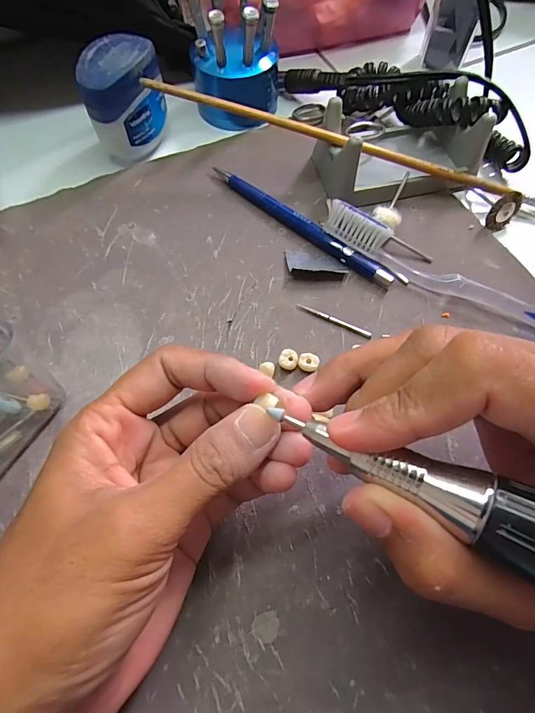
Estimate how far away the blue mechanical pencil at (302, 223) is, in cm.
24.3
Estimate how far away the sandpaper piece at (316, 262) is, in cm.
23.6
